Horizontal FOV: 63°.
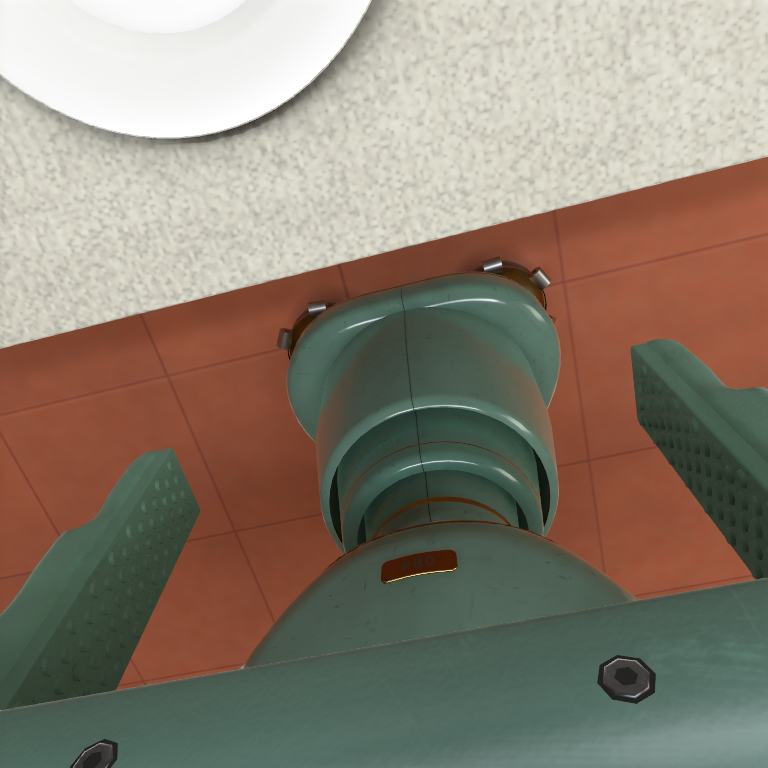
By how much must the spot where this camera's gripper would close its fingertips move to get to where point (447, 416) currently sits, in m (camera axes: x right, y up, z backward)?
(0.073, -0.027, -0.607)

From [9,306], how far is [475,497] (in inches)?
18.77

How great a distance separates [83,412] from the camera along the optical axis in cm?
137.2

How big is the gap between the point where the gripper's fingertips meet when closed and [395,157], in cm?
25.4

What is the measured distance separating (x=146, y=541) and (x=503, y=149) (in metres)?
0.305

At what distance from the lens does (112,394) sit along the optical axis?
135.2 centimetres

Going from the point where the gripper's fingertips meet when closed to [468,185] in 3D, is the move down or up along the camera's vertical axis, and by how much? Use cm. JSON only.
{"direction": "up", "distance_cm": 12.9}

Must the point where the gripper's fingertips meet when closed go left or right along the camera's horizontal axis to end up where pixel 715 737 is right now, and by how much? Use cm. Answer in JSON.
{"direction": "right", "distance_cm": 2.1}

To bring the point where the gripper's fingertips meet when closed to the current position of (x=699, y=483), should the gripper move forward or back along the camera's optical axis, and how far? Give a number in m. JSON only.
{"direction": "back", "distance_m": 0.037}

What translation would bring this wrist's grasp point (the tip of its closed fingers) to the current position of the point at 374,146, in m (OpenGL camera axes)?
(-0.010, 0.149, -0.207)

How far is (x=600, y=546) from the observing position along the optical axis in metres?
1.497

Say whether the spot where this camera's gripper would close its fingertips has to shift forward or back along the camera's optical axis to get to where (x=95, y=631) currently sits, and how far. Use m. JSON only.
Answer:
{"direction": "back", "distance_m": 0.041}

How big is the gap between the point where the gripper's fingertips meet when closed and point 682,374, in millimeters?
64

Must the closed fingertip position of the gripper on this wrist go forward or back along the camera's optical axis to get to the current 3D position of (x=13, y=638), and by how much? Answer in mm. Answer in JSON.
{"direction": "back", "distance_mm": 52}

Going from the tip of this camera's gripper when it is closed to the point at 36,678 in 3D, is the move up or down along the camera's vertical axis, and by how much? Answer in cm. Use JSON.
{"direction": "down", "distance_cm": 3.3}

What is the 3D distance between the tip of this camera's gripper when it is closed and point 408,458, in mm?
559

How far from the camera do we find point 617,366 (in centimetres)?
130.3

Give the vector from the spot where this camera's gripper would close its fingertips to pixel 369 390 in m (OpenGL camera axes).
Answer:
(-0.023, 0.004, -0.660)

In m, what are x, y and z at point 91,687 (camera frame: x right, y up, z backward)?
(-0.050, -0.051, -0.106)

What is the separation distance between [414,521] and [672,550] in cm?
109.6
